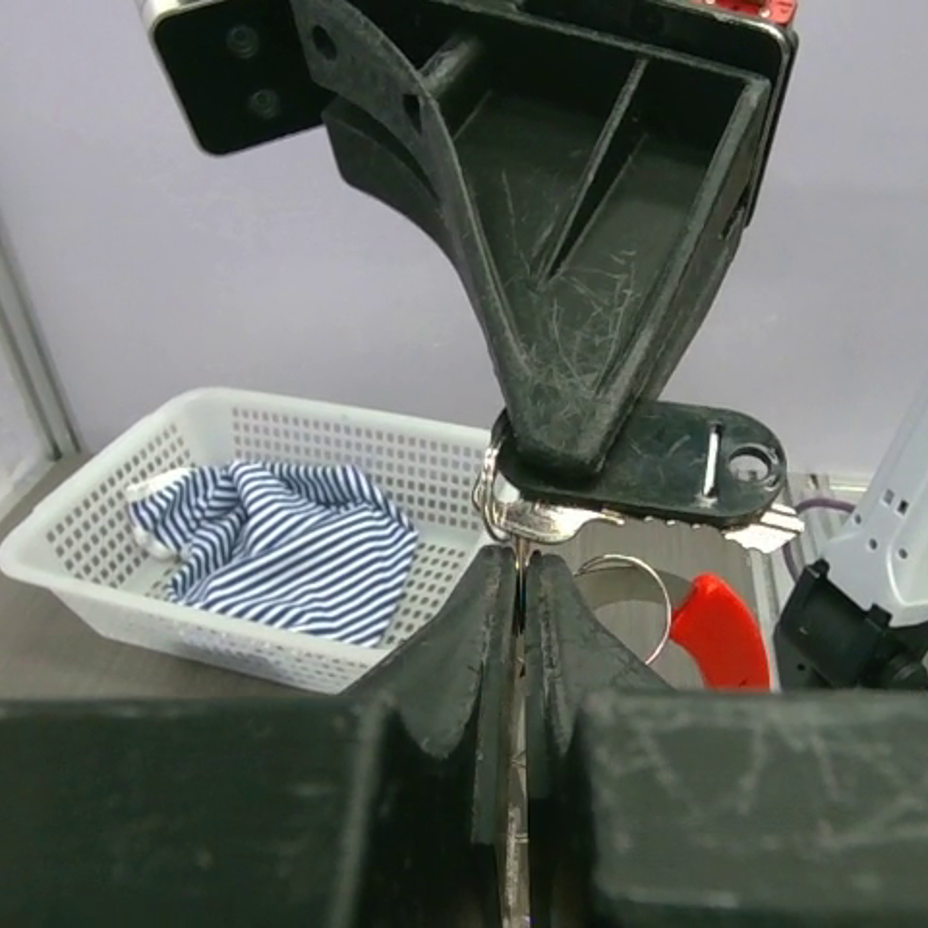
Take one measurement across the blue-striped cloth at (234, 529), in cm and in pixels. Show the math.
Physical size ≈ 24.4 cm
Endpoints: (129, 506), (408, 568)
Apparent size = √((408 − 129)² + (568 − 506)²) = 286 px
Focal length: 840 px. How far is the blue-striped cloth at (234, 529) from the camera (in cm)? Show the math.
Depth = focal length × physical size ÷ apparent size = 840 × 24.4 ÷ 286 = 71.7 cm
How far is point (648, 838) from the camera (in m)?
0.031
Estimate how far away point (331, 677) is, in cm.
58.2
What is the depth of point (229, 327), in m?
0.817
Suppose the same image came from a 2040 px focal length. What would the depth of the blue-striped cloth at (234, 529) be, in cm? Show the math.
Depth = focal length × physical size ÷ apparent size = 2040 × 24.4 ÷ 286 = 174.0 cm
